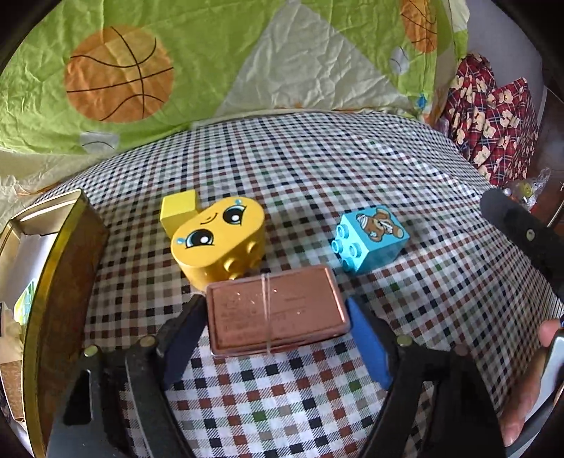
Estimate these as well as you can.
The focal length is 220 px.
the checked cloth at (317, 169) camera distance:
0.214 m.
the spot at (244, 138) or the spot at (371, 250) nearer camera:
The spot at (371, 250).
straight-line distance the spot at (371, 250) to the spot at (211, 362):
0.110 m.
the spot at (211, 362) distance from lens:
0.102 m.
